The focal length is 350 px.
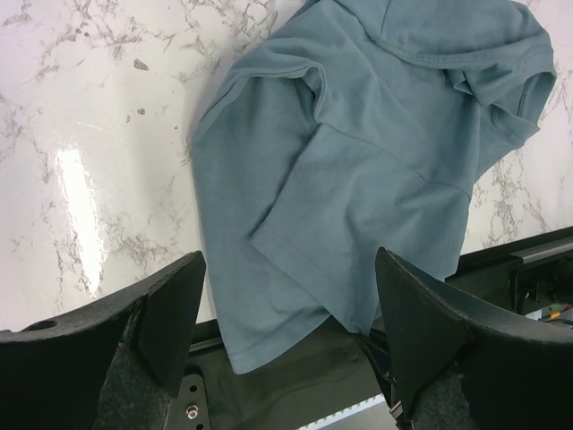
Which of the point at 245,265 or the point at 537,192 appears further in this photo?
the point at 537,192

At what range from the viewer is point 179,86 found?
0.899 ft

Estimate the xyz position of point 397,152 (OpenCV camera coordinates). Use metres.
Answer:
(0.108, -0.065, 0.360)

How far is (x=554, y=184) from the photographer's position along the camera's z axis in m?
0.477

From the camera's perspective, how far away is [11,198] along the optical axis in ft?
0.798

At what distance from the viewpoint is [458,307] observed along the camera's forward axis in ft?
0.279

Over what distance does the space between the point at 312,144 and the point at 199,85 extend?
0.344 ft

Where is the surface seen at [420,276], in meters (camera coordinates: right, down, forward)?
(0.040, 0.019, 0.110)

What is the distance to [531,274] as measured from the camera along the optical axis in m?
0.472

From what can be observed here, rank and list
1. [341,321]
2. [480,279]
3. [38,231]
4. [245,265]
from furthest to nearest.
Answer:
[480,279]
[341,321]
[245,265]
[38,231]

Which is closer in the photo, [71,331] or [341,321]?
[71,331]

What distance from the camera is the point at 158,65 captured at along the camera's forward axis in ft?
0.873

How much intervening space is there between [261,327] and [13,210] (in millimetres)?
216

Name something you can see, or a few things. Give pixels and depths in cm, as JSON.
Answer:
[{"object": "blue-grey t-shirt", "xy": [358, 161], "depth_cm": 33.8}, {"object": "black strip", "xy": [295, 376], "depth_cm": 35.7}]

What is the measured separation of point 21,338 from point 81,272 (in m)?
0.241

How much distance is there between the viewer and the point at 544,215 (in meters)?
0.480

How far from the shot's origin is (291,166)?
1.043 feet

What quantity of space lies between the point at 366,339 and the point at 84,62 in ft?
1.098
